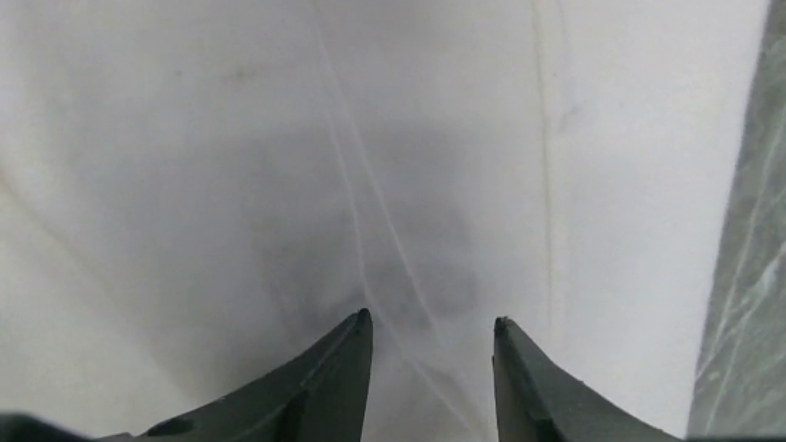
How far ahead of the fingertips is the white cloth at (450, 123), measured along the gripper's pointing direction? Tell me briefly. 2.0 in along the approach axis.
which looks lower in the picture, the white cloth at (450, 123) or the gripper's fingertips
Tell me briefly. In the picture, the gripper's fingertips appear lower than the white cloth at (450, 123).
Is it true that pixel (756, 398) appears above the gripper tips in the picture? No.
